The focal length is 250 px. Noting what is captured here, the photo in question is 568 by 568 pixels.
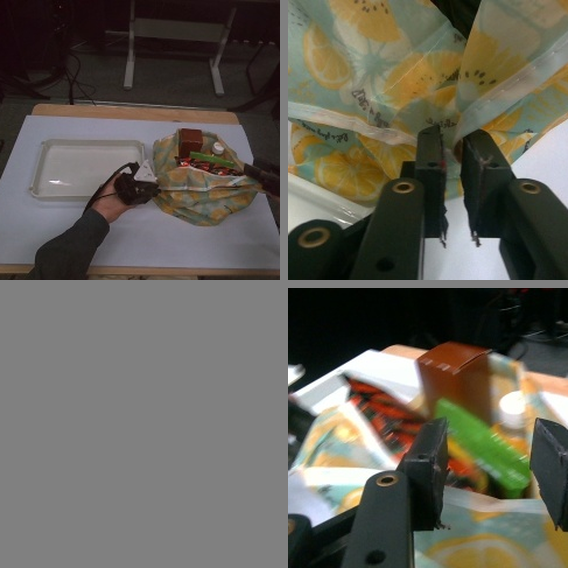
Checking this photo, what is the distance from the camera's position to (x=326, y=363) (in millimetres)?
1433

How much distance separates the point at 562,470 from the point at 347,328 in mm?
1559

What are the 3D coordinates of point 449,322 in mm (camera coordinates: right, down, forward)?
(150, -714, 1706)

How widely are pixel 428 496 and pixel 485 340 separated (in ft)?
5.878

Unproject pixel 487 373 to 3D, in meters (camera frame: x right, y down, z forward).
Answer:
(0.060, -0.054, 0.247)

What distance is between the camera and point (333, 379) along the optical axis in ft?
2.062

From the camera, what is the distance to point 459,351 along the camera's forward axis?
9.55 inches

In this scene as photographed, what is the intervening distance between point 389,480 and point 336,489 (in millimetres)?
109

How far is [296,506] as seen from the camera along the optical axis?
1.331 ft

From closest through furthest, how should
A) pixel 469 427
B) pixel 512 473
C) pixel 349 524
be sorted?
pixel 349 524
pixel 512 473
pixel 469 427

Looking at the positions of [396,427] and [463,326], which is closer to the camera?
[396,427]

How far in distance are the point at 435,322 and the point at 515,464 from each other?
174.4 cm

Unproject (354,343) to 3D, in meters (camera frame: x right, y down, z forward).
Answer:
(-0.411, -0.479, 1.506)

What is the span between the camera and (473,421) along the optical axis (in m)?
0.217

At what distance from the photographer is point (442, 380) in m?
0.234

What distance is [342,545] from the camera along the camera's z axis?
2.72 inches

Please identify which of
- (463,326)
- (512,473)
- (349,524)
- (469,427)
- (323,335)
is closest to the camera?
(349,524)

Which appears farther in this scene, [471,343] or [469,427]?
[471,343]

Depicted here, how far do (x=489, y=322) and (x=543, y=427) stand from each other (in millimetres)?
1714

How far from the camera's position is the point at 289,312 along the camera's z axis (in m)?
1.238

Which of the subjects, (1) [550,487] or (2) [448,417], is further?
(2) [448,417]

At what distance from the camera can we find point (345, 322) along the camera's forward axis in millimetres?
1435

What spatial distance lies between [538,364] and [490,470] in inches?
66.20
